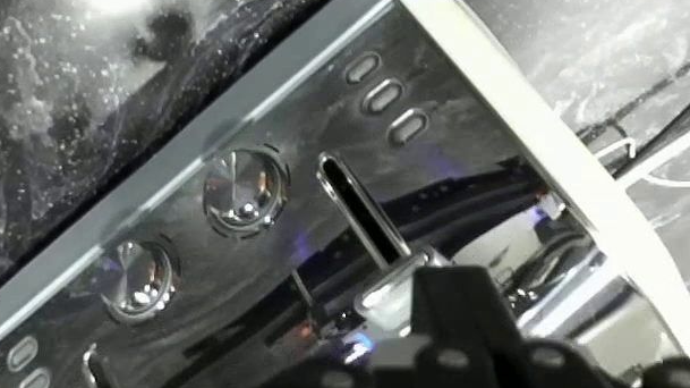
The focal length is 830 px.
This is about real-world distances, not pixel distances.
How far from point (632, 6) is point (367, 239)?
0.237 metres

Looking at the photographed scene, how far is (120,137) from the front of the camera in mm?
344

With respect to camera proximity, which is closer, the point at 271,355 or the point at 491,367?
the point at 491,367

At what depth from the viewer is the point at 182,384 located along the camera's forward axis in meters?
0.328

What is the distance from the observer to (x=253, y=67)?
0.355 m

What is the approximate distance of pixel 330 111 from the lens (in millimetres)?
328

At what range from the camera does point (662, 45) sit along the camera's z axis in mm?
502

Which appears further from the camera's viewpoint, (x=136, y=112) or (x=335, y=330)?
(x=136, y=112)

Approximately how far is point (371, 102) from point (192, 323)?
114 millimetres

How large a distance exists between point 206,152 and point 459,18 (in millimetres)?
114

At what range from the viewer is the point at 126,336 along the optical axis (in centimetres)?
34.0

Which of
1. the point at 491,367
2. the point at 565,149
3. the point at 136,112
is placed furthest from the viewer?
the point at 136,112

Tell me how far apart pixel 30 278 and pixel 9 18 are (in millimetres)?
131

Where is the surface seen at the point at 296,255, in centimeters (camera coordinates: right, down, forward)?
(-1.9, 2.4, 32.3)

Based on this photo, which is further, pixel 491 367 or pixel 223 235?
pixel 223 235

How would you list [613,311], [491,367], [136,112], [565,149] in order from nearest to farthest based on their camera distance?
1. [491,367]
2. [613,311]
3. [565,149]
4. [136,112]

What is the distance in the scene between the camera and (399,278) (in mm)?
301

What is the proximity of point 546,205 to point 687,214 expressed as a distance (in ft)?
1.541

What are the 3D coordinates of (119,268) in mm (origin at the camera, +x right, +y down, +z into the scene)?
(-96, 32, 349)

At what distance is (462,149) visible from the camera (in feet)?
1.013

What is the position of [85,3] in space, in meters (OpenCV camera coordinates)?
(-0.092, -0.067, 0.293)

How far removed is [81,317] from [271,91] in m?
0.126

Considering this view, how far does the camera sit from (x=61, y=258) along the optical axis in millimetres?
361
